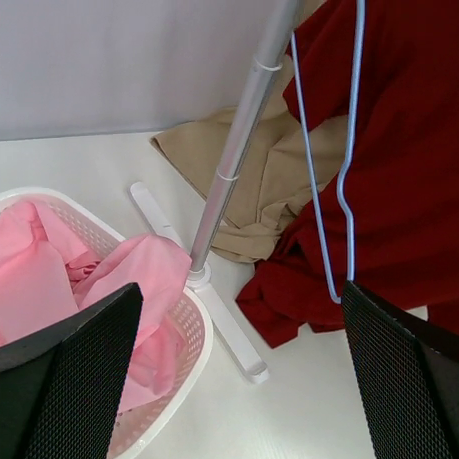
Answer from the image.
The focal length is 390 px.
[request] How far left/right must the TCP travel to sit in line with the red shirt at (453, 182)?
A: right: 0.226 meters
B: left: 0.226 meters
[reply] A
[request] would 0.5 meters of forward travel leave the gripper short of the red shirt at (453, 182)
A: No
B: Yes
[reply] A
